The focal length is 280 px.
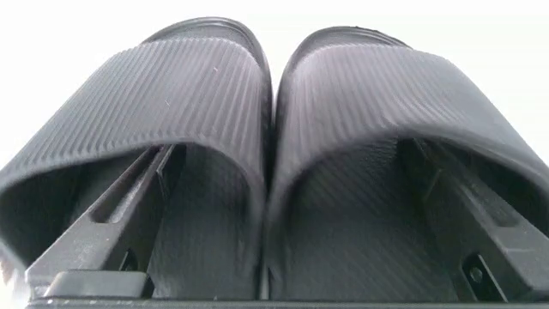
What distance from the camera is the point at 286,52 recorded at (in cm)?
17.3

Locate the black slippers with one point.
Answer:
(207, 94)
